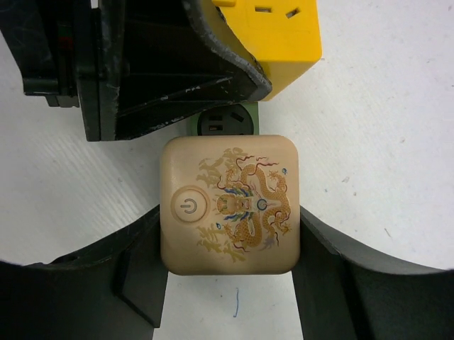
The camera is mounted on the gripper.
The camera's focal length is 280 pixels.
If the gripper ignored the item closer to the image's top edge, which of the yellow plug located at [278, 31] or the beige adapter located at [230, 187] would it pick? The beige adapter
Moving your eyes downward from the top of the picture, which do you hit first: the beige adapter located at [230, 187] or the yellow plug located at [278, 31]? The yellow plug
